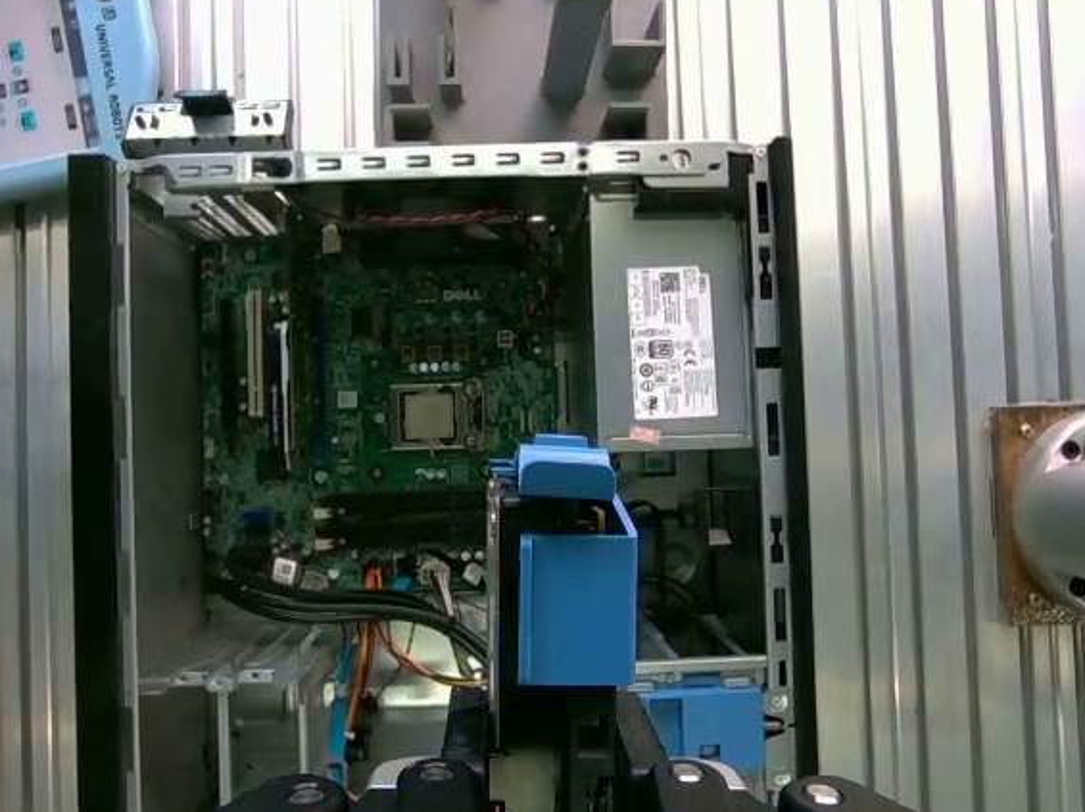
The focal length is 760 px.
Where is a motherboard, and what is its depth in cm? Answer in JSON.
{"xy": [379, 363], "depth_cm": 52.4}
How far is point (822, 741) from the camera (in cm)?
54.3
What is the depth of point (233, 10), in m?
0.545
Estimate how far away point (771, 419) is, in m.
0.378
